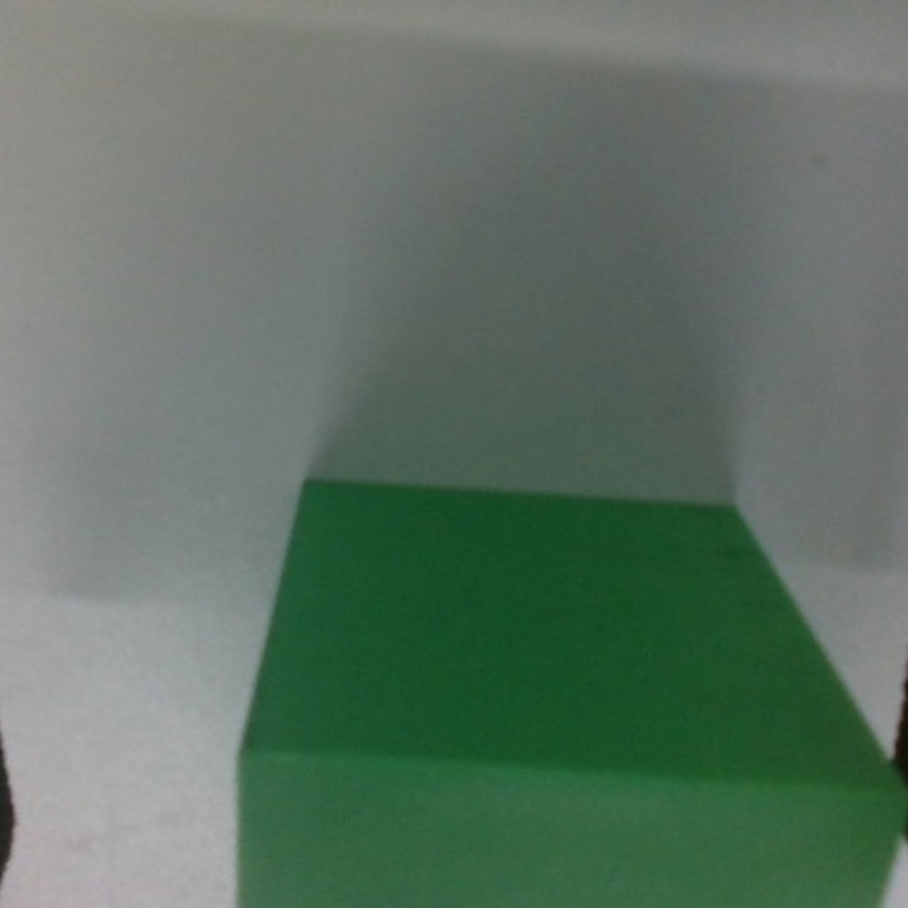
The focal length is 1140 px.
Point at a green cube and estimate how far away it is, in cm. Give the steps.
Location: (558, 732)
Edges: (256, 694), (846, 694)
Apparent span = 846 − 256 = 590 px
True span ≈ 5.0 cm
Distance from the camera = focal length × true span / apparent span = 1140 × 5.0 / 590 = 9.7 cm
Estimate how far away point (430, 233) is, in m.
0.121
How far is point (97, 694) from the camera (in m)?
0.142
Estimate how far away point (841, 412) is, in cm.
12.8
